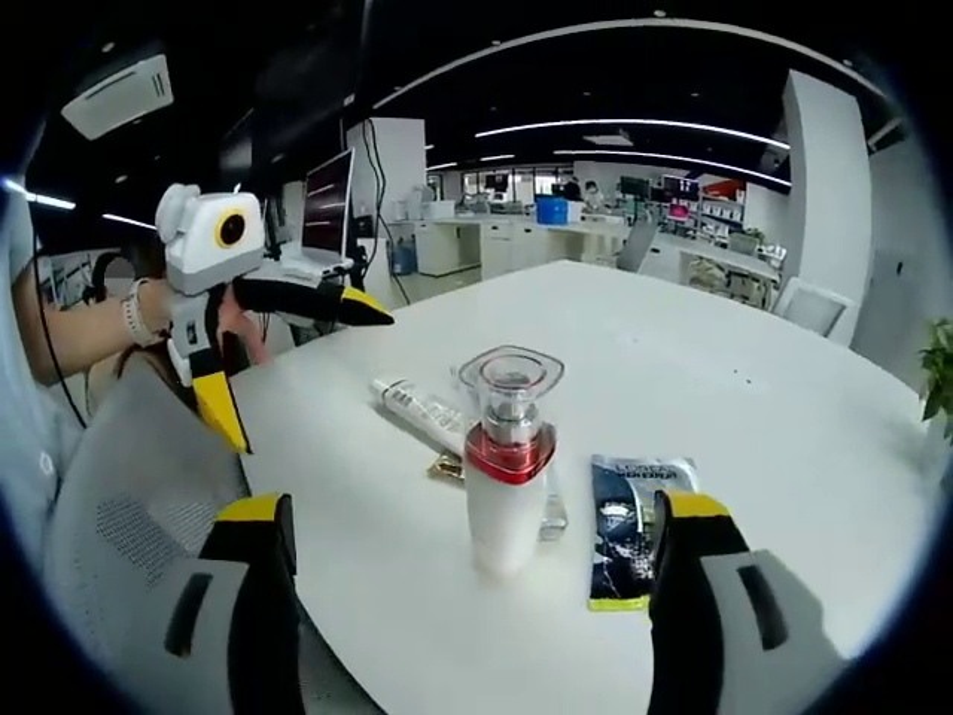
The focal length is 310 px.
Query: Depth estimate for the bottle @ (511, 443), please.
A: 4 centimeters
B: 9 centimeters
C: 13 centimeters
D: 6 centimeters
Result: C
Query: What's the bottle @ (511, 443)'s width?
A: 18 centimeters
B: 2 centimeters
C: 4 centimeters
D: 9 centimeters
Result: C
